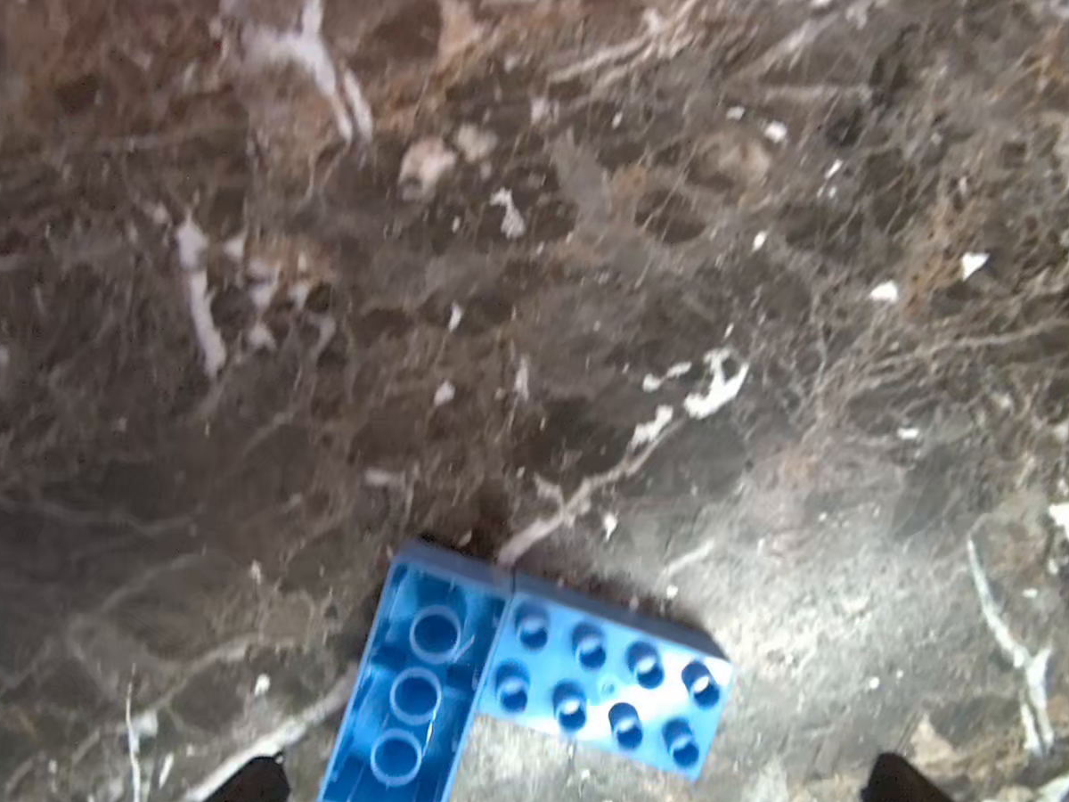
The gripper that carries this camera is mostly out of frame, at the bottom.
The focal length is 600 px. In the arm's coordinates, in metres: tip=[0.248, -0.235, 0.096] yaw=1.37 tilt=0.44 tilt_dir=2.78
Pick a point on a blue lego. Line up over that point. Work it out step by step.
Blue lego: pixel (445, 594)
Where the gripper would land: (543, 645)
Gap right in the image: about -0.025 m
Gap up in the image: about 0.012 m
Image right, in the arm's axes = (cos(yaw), sin(yaw)) = (cos(1.37), sin(1.37)) = (0.199, 0.980)
Image up, in the arm's axes = (-sin(yaw), cos(yaw)) = (-0.980, 0.199)
Move = gap right * image right + gap up * image up = -0.025 * (0.199, 0.980) + 0.012 * (-0.980, 0.199) = (-0.017, -0.022) m
Target = tip + move = (0.248, -0.235) + (-0.017, -0.022) = (0.231, -0.257) m
Distance to move = sqrt((-0.017)^2 + (-0.022)^2) = 0.028 m
Lined up to begin with (within 0.02 m)? 0.028 >= 0.02, so no
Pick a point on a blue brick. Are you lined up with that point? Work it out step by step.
Blue brick: pixel (606, 676)
Where the gripper would land: (543, 645)
Gap right in the image: about 0.017 m
Gap up in the image: about -0.010 m
Image right, in the arm's axes = (cos(yaw), sin(yaw)) = (cos(1.37), sin(1.37)) = (0.199, 0.980)
Image up, in the arm's axes = (-sin(yaw), cos(yaw)) = (-0.980, 0.199)
Move = gap right * image right + gap up * image up = 0.017 * (0.199, 0.980) + (-0.010) * (-0.980, 0.199) = (0.013, 0.015) m
Target = tip + move = (0.248, -0.235) + (0.013, 0.015) = (0.261, -0.220) m
Distance to move = sqrt(0.013^2 + 0.015^2) = 0.01985 m
Lined up (within 0.02 m)? 0.01985 < 0.02, so yes
